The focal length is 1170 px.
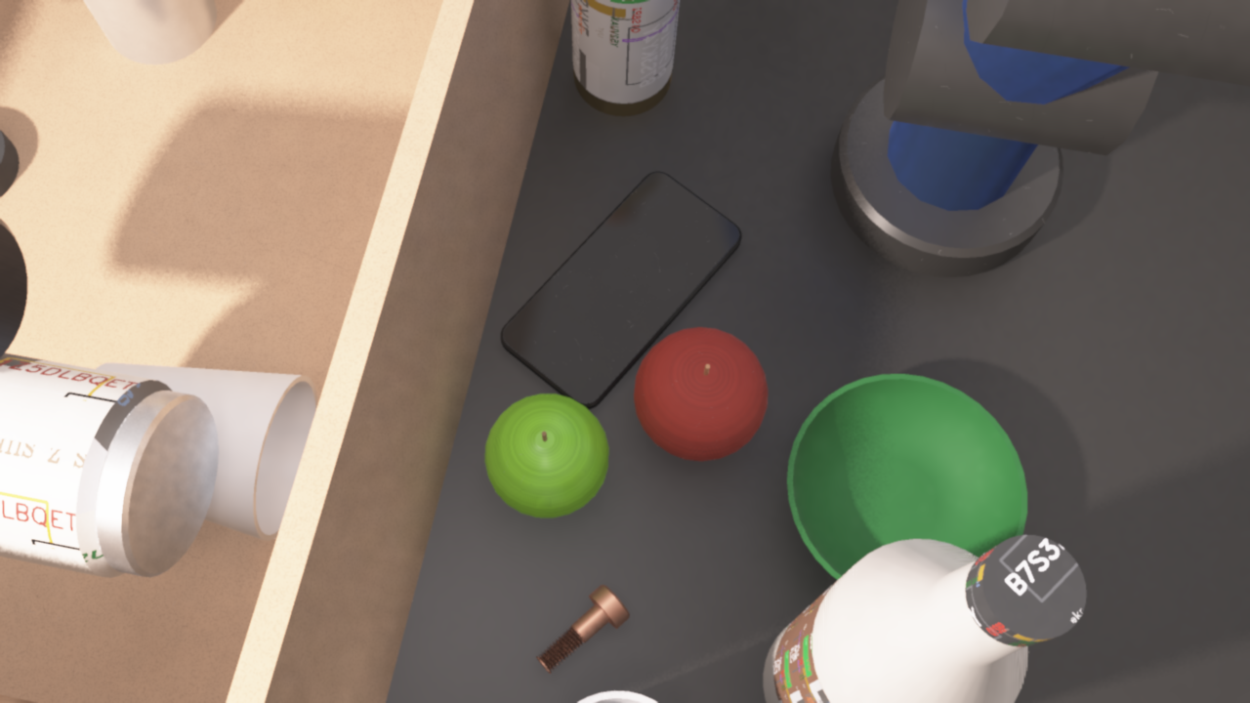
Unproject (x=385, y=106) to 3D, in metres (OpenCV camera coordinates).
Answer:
(-0.150, -0.153, 0.735)

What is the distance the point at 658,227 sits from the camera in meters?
0.703

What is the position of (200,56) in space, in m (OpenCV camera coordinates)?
(-0.269, -0.188, 0.745)

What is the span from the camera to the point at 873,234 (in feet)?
2.271

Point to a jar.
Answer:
(101,469)

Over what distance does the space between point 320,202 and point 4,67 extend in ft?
0.743

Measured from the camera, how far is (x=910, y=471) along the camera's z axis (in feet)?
2.155

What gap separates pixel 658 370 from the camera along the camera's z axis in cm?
61.6

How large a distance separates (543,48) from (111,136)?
0.893 ft

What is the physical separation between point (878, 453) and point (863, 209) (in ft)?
0.467

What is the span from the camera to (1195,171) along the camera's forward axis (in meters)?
0.735

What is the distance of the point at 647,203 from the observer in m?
0.709

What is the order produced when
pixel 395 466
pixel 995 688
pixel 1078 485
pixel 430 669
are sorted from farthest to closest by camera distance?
pixel 1078 485 > pixel 430 669 > pixel 395 466 > pixel 995 688

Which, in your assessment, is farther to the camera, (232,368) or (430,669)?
(232,368)

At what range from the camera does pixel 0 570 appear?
62.6cm

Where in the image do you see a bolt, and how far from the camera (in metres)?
[587, 626], 0.609 metres

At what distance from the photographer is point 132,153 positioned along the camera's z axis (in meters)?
0.718

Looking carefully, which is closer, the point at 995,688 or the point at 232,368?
the point at 995,688

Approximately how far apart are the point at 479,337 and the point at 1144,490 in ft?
1.267
